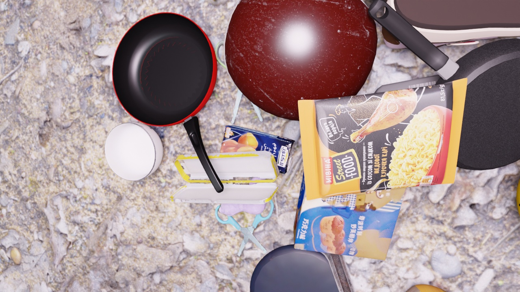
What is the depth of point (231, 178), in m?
0.634
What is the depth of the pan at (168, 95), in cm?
68.6
